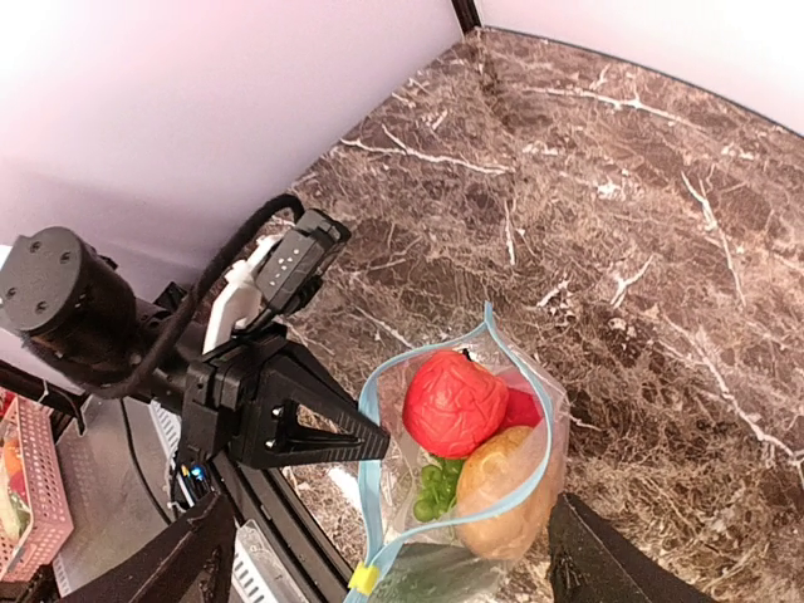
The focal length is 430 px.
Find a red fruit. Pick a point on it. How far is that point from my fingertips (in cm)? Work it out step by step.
Where the fingertips would meet: at (392, 520), depth ≈ 9.4 cm
Red fruit: at (456, 402), depth ≈ 23.7 cm
Forward = object depth − fingertip depth = 23.7 − 9.4 = 14.3 cm
Right of the fingertips ≈ 3.7 cm
Down from the fingertips ≈ 0.5 cm
Straight-line distance = √(forward² + right² + down²) = √(14.3² + 3.7² + 0.5²) = 14.8 cm
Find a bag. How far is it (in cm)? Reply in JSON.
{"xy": [450, 540], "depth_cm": 20.5}
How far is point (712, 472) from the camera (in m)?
0.263
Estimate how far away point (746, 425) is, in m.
0.265
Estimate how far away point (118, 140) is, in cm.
46.4
